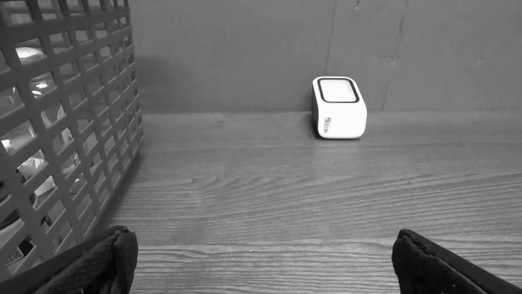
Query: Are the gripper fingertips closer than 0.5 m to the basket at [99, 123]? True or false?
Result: true
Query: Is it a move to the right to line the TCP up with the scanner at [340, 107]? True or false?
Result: true
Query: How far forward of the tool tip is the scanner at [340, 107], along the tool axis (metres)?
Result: 0.394 m along the approach axis.
